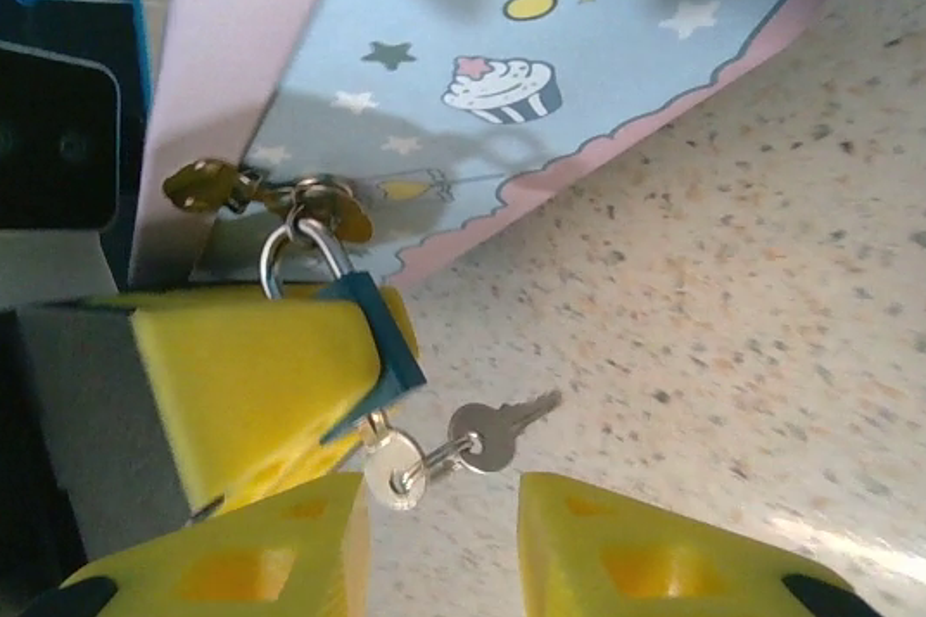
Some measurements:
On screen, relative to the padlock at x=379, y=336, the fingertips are lower.
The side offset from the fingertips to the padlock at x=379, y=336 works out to 1.1 cm left.
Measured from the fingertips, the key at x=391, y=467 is 3.2 cm away.
